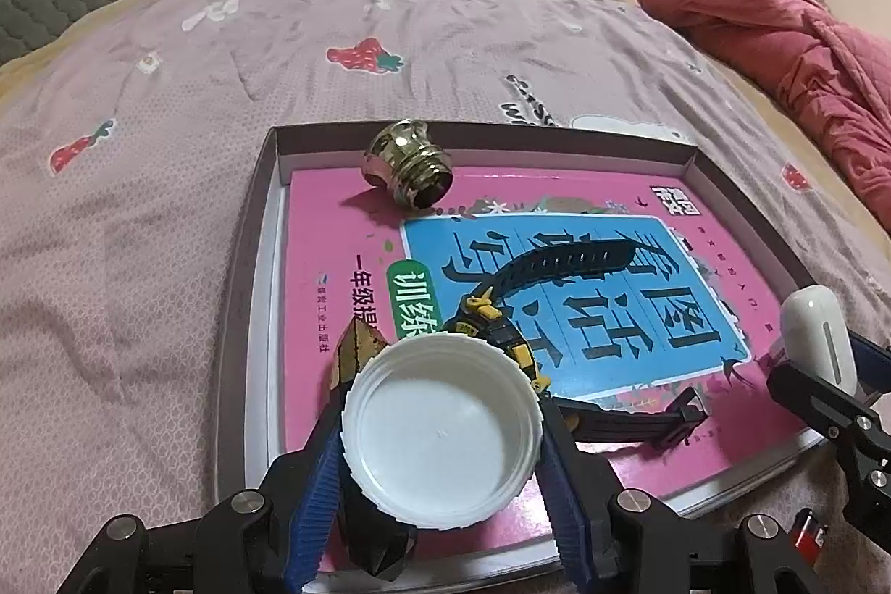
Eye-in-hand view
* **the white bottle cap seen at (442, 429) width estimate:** 5.0 cm.
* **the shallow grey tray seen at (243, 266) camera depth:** 16.4 cm.
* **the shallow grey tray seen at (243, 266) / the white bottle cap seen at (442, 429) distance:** 10.5 cm.
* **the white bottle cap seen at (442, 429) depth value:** 11.2 cm.
